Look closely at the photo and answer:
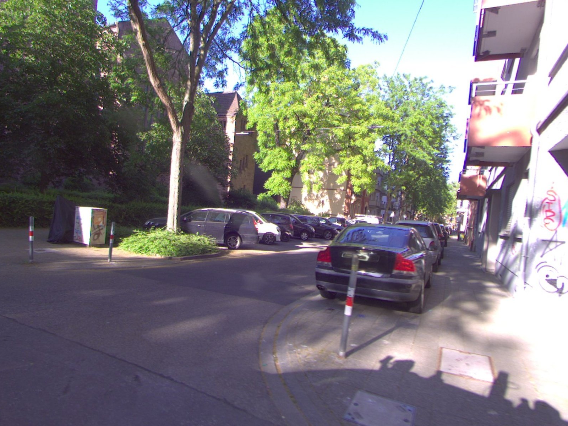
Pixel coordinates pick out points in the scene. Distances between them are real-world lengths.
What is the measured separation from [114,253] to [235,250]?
4.99 metres

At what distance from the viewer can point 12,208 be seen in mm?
11943

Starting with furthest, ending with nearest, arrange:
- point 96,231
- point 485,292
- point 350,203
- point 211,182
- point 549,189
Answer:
1. point 350,203
2. point 211,182
3. point 96,231
4. point 485,292
5. point 549,189

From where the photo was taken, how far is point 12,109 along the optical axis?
14.9 metres

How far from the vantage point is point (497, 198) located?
1163 cm

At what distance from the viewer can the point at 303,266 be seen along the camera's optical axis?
1074cm

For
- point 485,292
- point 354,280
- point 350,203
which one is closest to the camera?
point 354,280

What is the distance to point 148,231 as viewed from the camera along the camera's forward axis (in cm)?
1185

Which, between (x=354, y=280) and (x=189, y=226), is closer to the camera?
(x=354, y=280)

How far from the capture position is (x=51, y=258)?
819 centimetres

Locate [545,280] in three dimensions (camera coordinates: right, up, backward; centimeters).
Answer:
(434, -109, -583)

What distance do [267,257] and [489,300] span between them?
7374mm

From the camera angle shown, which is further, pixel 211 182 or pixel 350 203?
pixel 350 203

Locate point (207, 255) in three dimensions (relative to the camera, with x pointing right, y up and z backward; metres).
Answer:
(-2.45, -1.31, -11.10)

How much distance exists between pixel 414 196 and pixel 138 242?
55178mm

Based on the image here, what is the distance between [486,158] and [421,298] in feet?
17.5

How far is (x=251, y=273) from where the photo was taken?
8.82 m

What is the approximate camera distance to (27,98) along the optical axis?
51.2 ft

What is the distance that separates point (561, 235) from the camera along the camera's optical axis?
18.5 feet

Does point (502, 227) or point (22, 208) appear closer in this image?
point (502, 227)

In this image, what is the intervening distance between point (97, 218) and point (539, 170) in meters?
10.9

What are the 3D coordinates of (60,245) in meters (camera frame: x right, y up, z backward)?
(-6.37, -0.89, -9.89)

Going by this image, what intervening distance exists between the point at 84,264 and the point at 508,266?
10347 mm
